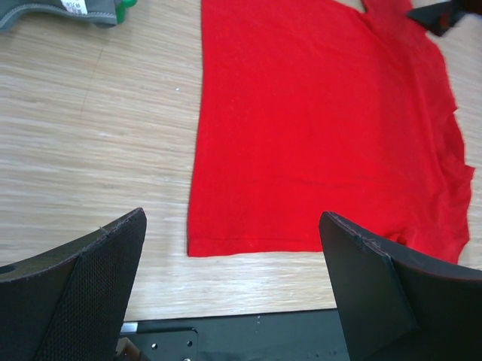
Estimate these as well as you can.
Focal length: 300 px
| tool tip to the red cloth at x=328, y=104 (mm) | 423 |
